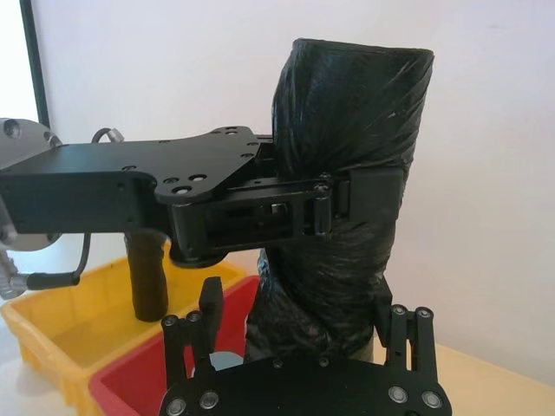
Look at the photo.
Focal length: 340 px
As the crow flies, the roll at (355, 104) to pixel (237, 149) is 0.054 m.
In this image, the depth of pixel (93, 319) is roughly 0.474 m.
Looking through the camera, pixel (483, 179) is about 0.353 m away.
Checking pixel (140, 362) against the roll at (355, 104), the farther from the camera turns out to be pixel (140, 362).
